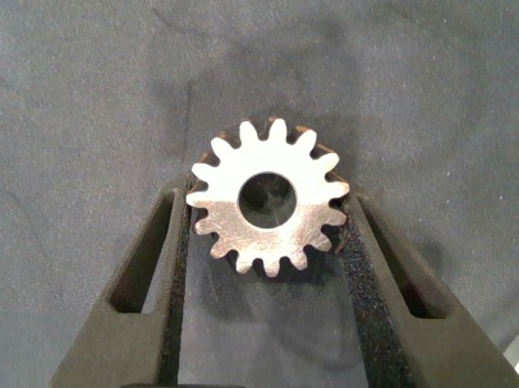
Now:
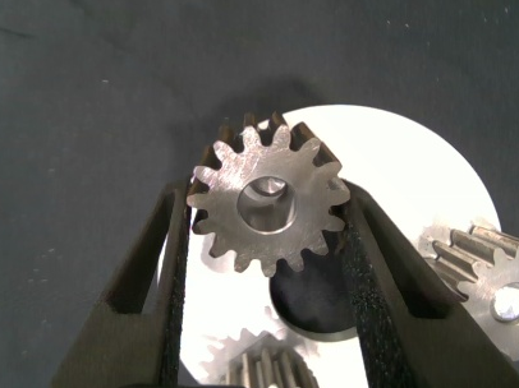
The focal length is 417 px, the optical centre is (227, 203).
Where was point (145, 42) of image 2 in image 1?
out of view
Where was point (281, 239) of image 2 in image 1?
moved
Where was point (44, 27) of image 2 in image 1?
[497, 48]
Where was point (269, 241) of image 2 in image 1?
moved
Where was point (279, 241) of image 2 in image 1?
moved
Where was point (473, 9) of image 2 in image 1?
out of view
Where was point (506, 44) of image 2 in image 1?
out of view
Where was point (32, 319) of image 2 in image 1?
[322, 368]
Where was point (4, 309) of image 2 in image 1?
[296, 349]
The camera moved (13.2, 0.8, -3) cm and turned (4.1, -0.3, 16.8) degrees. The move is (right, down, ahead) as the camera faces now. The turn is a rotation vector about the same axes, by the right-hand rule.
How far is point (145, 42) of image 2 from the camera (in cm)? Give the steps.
Same point in image 1: out of view, so can't triangulate
Depth by eye: about 15.5 cm
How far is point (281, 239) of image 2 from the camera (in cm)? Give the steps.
Same point in image 1: it moved, so can't triangulate
Depth by eye: about 11.0 cm
